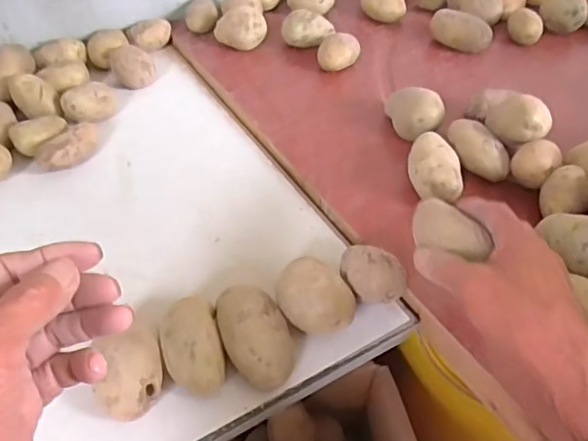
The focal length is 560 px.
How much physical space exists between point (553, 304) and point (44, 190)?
515 mm

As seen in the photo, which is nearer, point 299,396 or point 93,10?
point 299,396

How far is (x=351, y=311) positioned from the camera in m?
0.48

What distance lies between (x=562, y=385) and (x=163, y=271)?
35.7 centimetres

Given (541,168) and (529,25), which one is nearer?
(541,168)

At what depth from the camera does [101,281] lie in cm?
29.7

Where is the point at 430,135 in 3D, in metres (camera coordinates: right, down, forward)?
(0.148, -0.091, 0.610)

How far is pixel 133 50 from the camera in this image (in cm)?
72.6

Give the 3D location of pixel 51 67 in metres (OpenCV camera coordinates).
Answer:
(-0.312, -0.197, 0.715)

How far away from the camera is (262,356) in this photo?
440mm

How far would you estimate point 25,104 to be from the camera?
656mm

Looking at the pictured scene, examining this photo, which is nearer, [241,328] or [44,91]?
[241,328]

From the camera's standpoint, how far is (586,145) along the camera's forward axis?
1.951 feet

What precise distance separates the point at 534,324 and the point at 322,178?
1.047 ft

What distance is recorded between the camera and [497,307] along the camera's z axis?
357 millimetres

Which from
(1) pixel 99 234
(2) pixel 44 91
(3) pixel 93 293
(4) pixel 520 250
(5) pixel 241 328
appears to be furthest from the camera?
(2) pixel 44 91

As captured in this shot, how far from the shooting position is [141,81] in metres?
0.73

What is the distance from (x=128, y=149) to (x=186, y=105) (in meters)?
0.10

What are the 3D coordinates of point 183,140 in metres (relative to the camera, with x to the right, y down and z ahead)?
(-0.132, -0.095, 0.669)

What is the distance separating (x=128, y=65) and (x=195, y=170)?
193mm

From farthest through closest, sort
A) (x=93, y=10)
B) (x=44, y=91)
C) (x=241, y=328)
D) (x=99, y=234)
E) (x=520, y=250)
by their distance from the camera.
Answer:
(x=93, y=10), (x=44, y=91), (x=99, y=234), (x=241, y=328), (x=520, y=250)

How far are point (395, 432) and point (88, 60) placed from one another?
24.08 inches

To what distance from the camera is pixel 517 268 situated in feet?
1.20
